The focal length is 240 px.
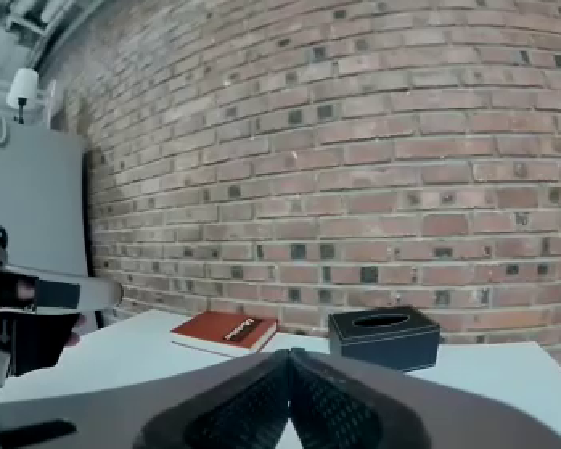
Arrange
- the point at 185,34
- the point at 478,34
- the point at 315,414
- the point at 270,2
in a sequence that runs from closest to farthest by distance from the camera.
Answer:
the point at 315,414, the point at 478,34, the point at 270,2, the point at 185,34

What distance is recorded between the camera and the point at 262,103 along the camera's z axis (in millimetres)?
622

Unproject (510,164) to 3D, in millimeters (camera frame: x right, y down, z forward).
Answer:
(504, -133, 399)

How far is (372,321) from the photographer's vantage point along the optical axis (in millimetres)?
454

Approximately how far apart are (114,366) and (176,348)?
0.154m

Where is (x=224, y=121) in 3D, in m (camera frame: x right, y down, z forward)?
(-0.166, -0.299, 0.672)

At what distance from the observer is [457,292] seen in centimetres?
46.0

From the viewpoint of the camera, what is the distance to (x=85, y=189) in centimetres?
100.3

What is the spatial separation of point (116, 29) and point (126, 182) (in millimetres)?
859

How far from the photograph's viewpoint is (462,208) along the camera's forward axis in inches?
17.76

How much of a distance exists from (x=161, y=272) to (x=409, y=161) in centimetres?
83.0

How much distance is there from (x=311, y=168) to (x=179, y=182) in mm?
433

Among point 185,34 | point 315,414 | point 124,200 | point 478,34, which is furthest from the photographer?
point 124,200

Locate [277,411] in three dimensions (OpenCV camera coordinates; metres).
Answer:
(-0.002, 0.083, 0.093)

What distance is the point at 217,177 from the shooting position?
2.259 ft

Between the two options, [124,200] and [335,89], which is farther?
[124,200]

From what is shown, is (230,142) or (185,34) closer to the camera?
(230,142)

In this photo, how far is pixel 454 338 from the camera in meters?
0.460

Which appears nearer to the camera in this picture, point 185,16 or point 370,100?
point 370,100

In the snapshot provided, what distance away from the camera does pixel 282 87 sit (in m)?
0.598

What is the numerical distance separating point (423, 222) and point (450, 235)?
0.069m

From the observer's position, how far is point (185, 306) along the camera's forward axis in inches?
30.27

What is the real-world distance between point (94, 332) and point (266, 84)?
2.920ft
